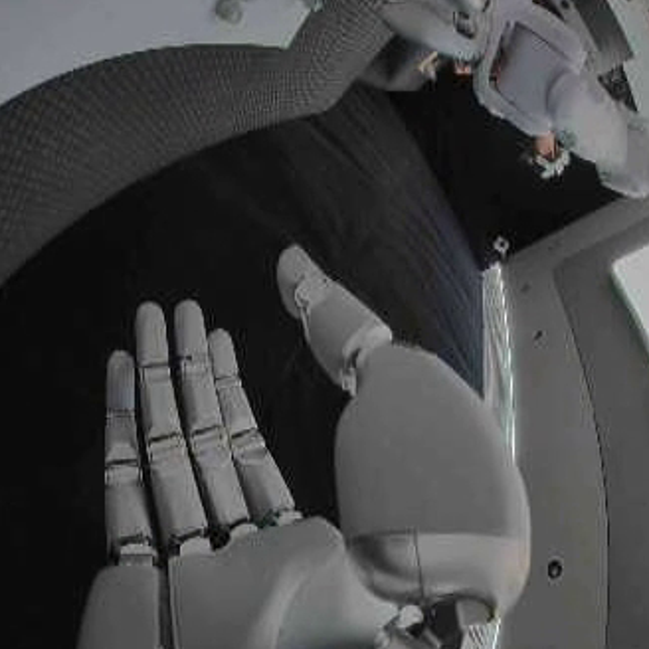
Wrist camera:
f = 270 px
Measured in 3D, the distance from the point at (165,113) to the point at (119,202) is 10.1 cm.
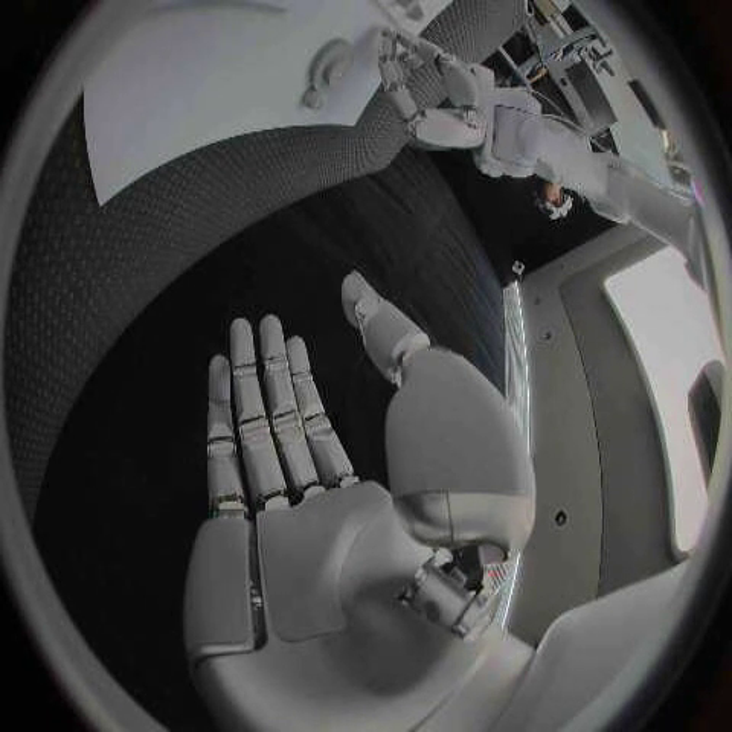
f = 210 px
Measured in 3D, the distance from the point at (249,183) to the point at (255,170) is 1.9 cm.
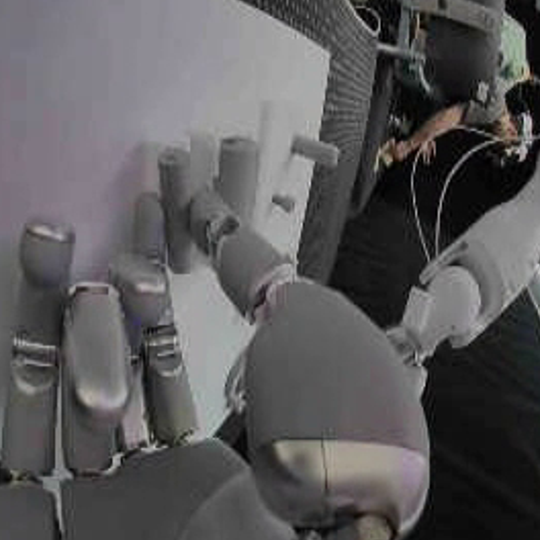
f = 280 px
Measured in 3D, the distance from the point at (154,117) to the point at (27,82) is 6.3 cm.
